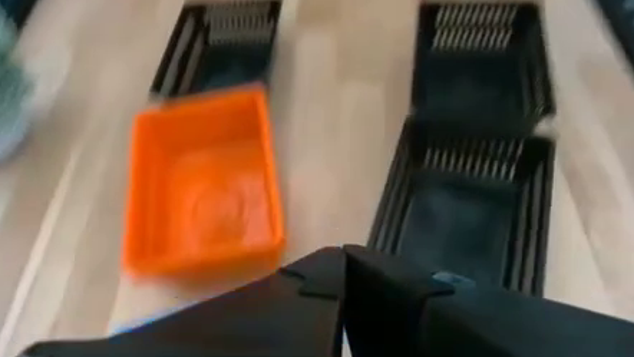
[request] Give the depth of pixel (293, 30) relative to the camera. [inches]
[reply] Looks like 23.1in.
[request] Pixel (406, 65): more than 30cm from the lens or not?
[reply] yes
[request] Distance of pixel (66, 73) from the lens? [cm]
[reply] Around 58.8cm.
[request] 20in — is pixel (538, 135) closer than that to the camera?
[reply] yes
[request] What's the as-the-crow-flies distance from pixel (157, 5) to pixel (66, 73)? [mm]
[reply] About 167mm.
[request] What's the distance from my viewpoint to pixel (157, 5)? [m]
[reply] Somewhere near 0.666m.
